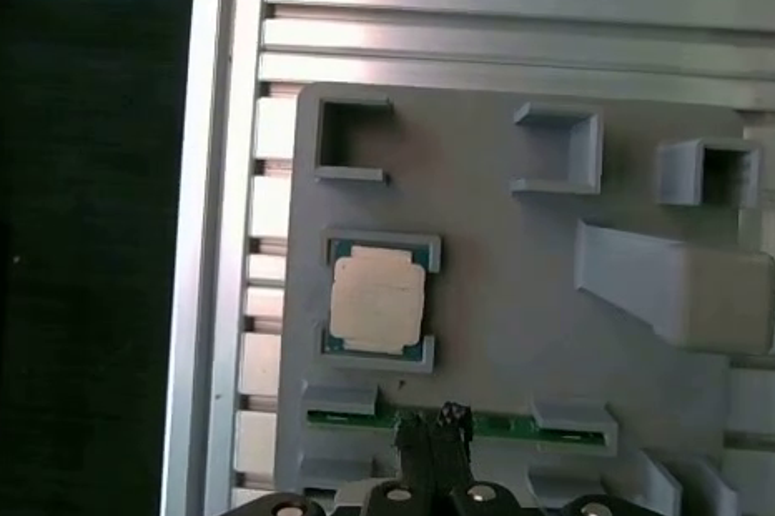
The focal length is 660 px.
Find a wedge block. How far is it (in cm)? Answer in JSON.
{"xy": [679, 282], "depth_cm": 18.3}
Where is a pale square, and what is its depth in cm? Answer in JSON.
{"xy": [378, 295], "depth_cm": 31.0}
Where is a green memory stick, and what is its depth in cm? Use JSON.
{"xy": [496, 426], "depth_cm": 30.8}
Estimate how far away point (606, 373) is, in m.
0.320
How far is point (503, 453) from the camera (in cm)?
32.1
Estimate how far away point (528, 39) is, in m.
0.329
